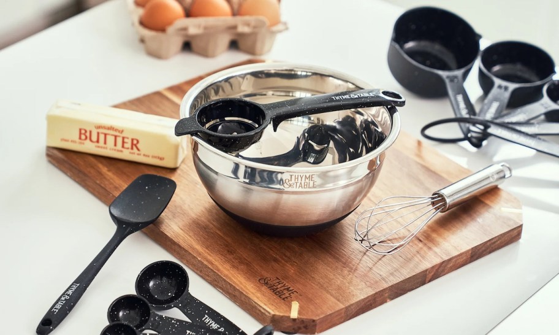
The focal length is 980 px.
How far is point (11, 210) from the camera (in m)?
0.795
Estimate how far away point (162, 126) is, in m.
0.833
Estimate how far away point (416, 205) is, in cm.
83.0
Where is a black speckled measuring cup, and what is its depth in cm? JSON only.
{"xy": [434, 57], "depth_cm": 103.4}
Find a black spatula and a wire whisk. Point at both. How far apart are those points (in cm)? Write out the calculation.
Black spatula: at (127, 223), depth ≈ 76.6 cm
Wire whisk: at (420, 210), depth ≈ 82.2 cm
Gap in the image plane ≈ 23.7 cm
Depth gap = 82.2 − 76.6 = 5.6 cm
Distance = √(gap in the image plane² + depth gap²) = √(23.7² + 5.6²) = 24.4 cm
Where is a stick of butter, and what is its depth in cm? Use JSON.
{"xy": [114, 133], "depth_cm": 83.2}
